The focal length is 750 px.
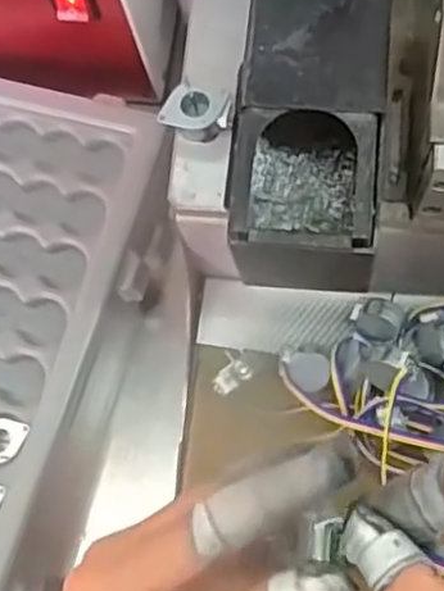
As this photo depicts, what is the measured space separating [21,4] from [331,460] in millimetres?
338

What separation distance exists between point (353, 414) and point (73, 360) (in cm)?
16.1

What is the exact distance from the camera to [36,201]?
481 mm

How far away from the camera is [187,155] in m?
0.344

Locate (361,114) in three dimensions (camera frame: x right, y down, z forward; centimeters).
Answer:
(5.1, -6.6, 27.0)

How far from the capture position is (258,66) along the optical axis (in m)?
0.280

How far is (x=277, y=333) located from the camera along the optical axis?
42.5 centimetres

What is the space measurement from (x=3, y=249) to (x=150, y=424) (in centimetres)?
15.8

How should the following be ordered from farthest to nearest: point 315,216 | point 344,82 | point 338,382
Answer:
point 338,382
point 315,216
point 344,82

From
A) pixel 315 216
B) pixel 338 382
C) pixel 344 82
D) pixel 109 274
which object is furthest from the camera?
pixel 109 274

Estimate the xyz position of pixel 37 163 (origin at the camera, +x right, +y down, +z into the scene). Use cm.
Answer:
(-11.8, -8.5, 48.9)

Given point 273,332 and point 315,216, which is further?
point 273,332

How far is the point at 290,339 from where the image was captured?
423mm

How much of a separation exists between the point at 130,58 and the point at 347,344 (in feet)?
0.738

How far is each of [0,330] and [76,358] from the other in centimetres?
5.7

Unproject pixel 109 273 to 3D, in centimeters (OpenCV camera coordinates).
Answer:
(-6.6, -1.3, 44.4)

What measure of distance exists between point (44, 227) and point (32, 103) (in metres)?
0.089

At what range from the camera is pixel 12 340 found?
0.454 metres

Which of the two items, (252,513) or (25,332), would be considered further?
(25,332)

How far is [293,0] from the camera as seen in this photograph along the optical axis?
0.942ft

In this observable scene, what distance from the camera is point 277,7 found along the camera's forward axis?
0.942 feet

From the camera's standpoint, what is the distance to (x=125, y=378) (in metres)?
0.518

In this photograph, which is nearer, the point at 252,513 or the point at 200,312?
the point at 252,513
